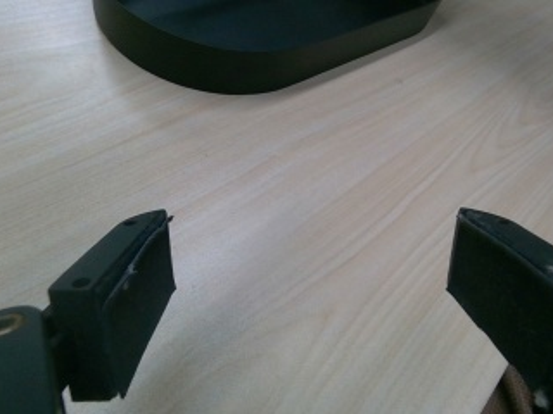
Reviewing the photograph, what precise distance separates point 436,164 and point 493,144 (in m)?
0.06

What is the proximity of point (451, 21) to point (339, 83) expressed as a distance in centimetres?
17.3

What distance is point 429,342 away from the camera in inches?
6.46

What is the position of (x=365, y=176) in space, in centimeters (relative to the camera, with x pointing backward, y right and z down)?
(-20.8, 4.9, -1.7)

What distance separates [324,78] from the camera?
0.24 metres

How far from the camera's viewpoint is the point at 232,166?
18.8 centimetres

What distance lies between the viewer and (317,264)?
17.1 centimetres

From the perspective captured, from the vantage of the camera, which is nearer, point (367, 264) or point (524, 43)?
point (367, 264)

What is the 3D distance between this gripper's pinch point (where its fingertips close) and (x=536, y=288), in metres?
0.06

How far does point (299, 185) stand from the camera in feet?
0.63

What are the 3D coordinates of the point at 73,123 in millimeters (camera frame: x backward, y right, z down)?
(-178, -97, -40)

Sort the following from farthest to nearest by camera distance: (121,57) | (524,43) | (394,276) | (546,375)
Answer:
(524,43), (121,57), (394,276), (546,375)

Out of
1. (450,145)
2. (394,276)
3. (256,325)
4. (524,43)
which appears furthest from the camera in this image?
(524,43)

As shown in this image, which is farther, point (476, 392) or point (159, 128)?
point (159, 128)

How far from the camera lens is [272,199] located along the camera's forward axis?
184 millimetres

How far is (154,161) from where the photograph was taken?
178 millimetres

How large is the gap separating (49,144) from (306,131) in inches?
5.10

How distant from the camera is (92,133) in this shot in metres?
0.18

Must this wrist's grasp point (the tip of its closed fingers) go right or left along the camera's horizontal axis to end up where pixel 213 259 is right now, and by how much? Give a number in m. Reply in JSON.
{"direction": "left", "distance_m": 0.036}

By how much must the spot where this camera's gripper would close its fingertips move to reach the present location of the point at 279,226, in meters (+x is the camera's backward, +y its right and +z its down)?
(-0.063, -0.008, 0.002)

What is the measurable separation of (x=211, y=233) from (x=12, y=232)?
0.253 ft

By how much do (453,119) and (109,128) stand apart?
0.713 feet

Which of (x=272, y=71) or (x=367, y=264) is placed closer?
(x=367, y=264)

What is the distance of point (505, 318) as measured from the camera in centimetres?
7.7

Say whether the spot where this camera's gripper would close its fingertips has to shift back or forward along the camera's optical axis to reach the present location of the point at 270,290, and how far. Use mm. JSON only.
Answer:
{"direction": "forward", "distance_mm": 45}

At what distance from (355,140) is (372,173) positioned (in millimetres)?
24

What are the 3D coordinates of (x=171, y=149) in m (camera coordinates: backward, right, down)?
(-0.184, -0.051, -0.028)
